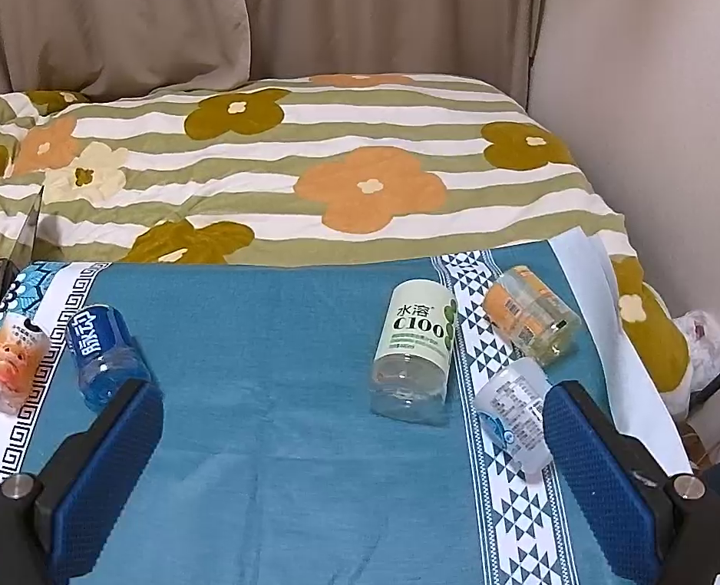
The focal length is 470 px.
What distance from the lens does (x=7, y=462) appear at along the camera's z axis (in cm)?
32.1

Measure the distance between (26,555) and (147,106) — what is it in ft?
4.360

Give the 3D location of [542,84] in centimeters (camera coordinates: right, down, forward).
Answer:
(57.3, -63.6, 128.1)

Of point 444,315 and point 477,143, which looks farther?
point 477,143

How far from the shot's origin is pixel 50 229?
82.0cm

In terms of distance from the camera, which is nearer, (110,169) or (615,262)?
(615,262)

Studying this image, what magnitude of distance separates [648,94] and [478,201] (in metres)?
0.479

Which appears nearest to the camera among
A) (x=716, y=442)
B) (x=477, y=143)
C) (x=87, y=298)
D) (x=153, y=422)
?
(x=153, y=422)

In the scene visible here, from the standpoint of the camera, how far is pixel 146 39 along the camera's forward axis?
46.34 inches

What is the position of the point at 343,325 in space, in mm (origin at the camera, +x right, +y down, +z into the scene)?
(-15, 31, 445)

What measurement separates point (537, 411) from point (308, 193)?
677 mm

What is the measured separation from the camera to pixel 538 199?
0.835 meters

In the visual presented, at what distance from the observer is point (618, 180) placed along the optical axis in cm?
99.5

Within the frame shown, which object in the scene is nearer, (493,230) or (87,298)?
(87,298)

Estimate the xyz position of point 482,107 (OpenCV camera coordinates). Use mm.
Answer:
(330, -488, 1155)

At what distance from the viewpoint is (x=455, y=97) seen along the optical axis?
3.897 feet

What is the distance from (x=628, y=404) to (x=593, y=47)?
3.407 feet

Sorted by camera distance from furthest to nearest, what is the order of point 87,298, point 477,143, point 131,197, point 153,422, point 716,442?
point 477,143 → point 131,197 → point 716,442 → point 87,298 → point 153,422

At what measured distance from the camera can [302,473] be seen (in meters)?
0.342

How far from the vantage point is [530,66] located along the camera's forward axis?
4.352 ft

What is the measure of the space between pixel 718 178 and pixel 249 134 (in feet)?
3.301

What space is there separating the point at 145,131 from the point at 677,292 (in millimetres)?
1301

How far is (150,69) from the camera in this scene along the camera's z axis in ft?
4.143
